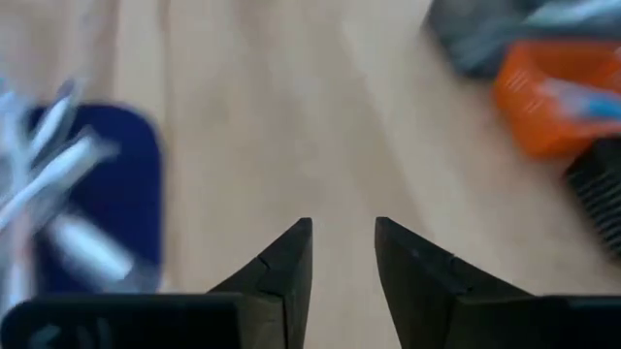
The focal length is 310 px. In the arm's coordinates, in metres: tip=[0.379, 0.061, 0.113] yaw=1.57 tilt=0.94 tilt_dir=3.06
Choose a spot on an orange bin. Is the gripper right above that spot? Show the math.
Orange bin: at (580, 62)
Going straight down, the gripper lands at: (308, 300)
Error right in the picture ≈ 0.296 m
Error up in the picture ≈ 0.248 m
Picture right, in the arm's axes = (cos(yaw), sin(yaw)) = (cos(1.57), sin(1.57)) = (0.001, 1.000)
Picture up, in the arm's axes = (-sin(yaw), cos(yaw)) = (-1.000, 0.001)
Move = error right * picture right + error up * picture up = 0.296 * (0.001, 1.000) + 0.248 * (-1.000, 0.001) = (-0.248, 0.296) m
Goal = tip + move = (0.379, 0.061) + (-0.248, 0.296) = (0.131, 0.357) m
Distance to move = sqrt((-0.248)^2 + 0.296^2) = 0.386 m
Lined up (within 0.02 m)? 0.386 >= 0.02, so no
